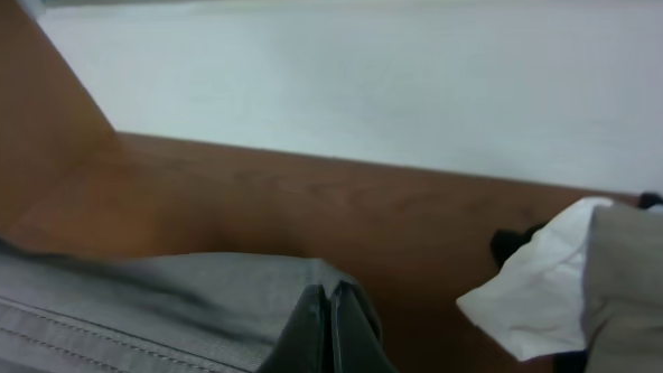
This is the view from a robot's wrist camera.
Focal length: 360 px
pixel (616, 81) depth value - 53.7cm
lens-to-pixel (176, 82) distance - 86.6cm
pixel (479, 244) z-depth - 65.4cm
